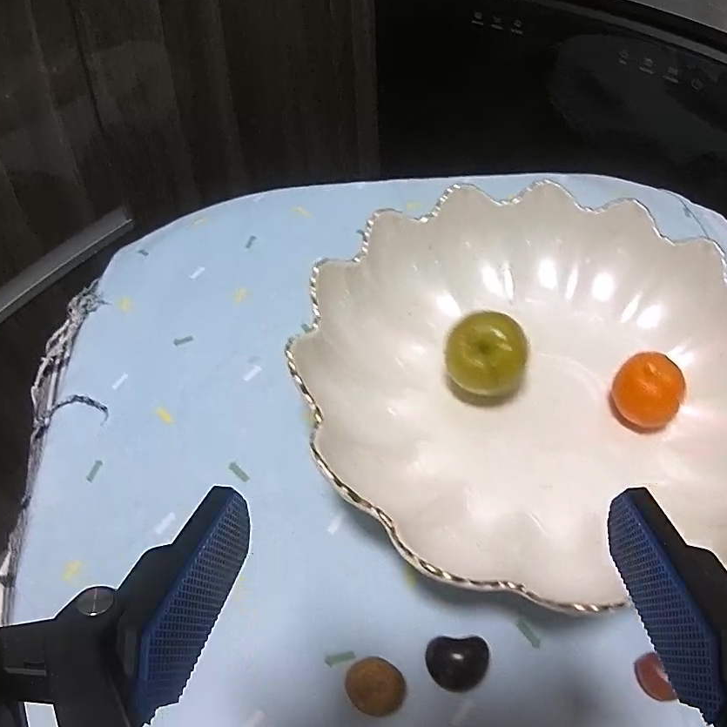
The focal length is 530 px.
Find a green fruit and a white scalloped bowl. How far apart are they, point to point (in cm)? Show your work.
Green fruit: pixel (485, 350), depth ≈ 29.0 cm
White scalloped bowl: pixel (485, 495), depth ≈ 27.2 cm
Gap across the image ≈ 7.6 cm
Depth gap = 29.0 - 27.2 = 1.8 cm
Distance = √(gap across the image² + depth gap²) = √(7.6² + 1.8²) = 7.8 cm
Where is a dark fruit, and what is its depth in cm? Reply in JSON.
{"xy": [456, 664], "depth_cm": 20.1}
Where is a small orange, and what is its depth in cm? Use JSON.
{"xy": [649, 385], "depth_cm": 27.9}
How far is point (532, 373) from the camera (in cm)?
32.6
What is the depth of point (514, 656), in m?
0.220
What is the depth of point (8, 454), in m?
0.537
